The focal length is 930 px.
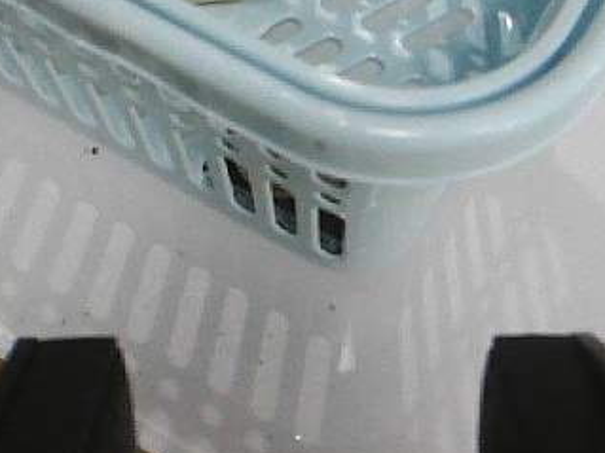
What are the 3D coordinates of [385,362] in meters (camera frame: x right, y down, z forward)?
(0.033, 0.054, 0.378)

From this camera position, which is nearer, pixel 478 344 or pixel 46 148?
pixel 478 344

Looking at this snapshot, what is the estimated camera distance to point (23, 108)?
0.417 m

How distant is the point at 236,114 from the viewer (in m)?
0.218

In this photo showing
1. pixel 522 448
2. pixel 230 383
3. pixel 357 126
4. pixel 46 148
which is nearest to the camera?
pixel 522 448

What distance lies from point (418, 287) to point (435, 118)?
19.1 cm

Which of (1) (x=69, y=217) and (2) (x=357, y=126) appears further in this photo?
(1) (x=69, y=217)

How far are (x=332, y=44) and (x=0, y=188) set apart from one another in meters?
0.162

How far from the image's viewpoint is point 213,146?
1.047ft

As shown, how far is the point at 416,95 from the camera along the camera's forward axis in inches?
8.21

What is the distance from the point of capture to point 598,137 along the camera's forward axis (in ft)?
1.368

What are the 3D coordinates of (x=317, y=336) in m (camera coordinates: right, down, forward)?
(0.006, 0.044, 0.381)

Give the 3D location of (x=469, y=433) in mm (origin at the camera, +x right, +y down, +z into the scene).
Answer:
(64, 79, 369)

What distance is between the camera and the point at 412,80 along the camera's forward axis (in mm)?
421

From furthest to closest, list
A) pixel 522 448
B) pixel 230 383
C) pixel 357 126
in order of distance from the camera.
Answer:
pixel 230 383
pixel 357 126
pixel 522 448

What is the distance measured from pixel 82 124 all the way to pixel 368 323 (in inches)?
5.78

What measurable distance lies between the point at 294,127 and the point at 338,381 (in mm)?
185

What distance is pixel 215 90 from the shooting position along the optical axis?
8.43 inches

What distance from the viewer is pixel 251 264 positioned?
39.1 cm

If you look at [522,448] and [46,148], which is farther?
[46,148]

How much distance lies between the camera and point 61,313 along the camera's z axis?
382 mm

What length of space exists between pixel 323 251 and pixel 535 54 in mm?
170

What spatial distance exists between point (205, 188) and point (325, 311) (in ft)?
0.230
